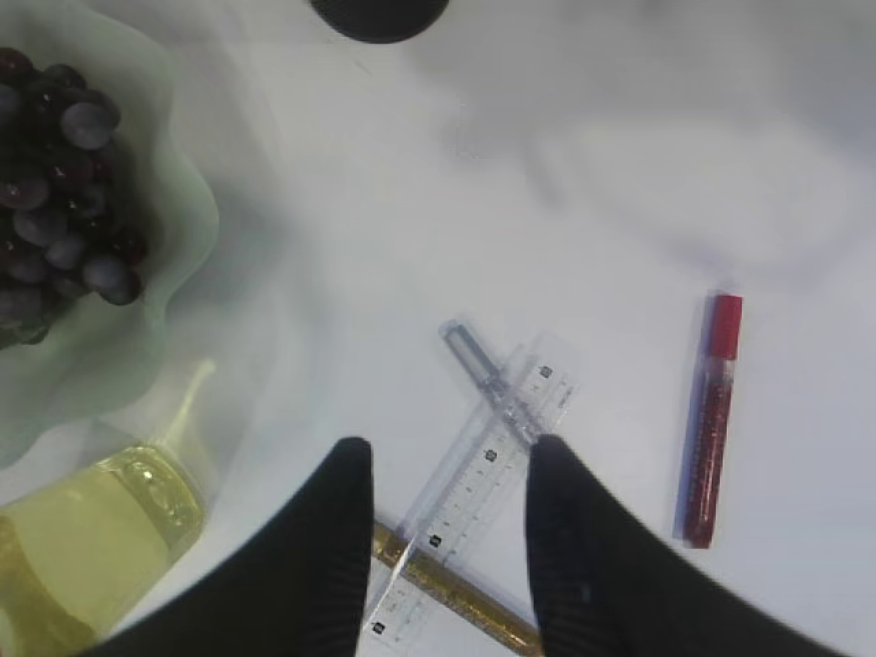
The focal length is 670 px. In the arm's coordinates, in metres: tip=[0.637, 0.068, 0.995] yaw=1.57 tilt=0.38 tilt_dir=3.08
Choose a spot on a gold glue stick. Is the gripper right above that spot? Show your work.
Gold glue stick: at (452, 596)
Spot straight below the gripper: (434, 374)
Error right in the image ≈ 0.009 m
Error up in the image ≈ -0.109 m
Image right, in the arm's axes = (cos(yaw), sin(yaw)) = (cos(1.57), sin(1.57)) = (0.001, 1.000)
Image up, in the arm's axes = (-sin(yaw), cos(yaw)) = (-1.000, 0.001)
Move = error right * image right + error up * image up = 0.009 * (0.001, 1.000) + (-0.109) * (-1.000, 0.001) = (0.109, 0.009) m
New position = tip + move = (0.637, 0.068) + (0.109, 0.009) = (0.746, 0.077) m
Length of the move = sqrt(0.109^2 + 0.009^2) = 0.109 m
Lined up (within 0.02 m)? 0.109 >= 0.02, so no
